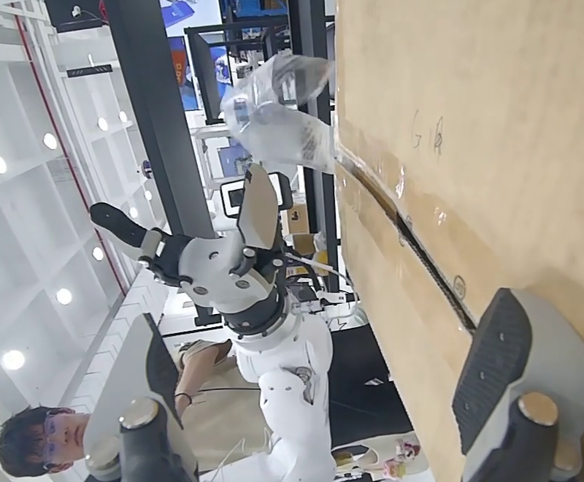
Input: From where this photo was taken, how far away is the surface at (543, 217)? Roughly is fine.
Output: 8 cm
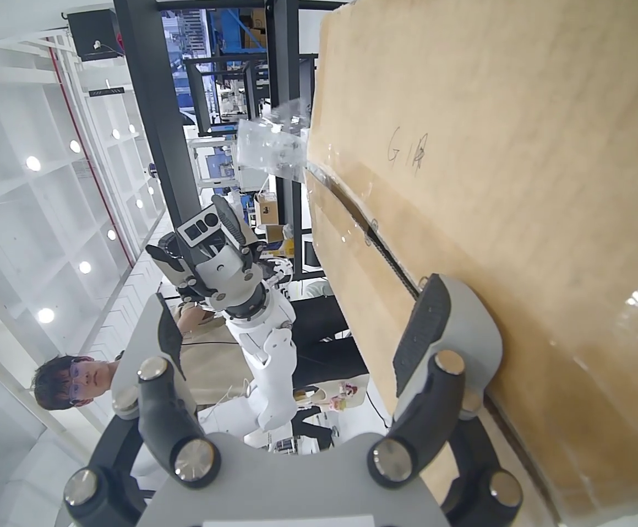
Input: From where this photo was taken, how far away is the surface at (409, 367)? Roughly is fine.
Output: 9 cm
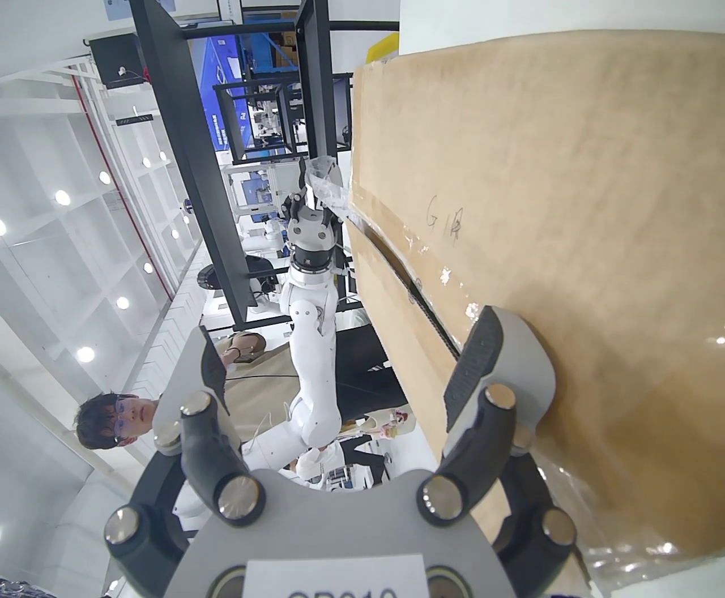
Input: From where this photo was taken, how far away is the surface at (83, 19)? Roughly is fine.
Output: 219 cm
